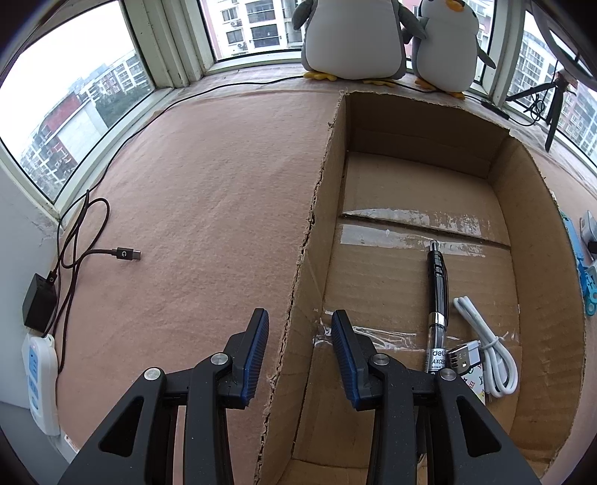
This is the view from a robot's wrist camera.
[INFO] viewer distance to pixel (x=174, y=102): 340 mm.
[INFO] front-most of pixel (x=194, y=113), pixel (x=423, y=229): Pixel (x=423, y=229).
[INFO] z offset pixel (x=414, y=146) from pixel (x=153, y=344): 38 mm.
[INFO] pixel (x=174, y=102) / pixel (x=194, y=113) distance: 134 mm.
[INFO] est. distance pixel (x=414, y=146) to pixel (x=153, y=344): 268 mm.
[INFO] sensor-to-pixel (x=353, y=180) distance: 174 mm.
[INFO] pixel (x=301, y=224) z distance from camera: 166 mm.
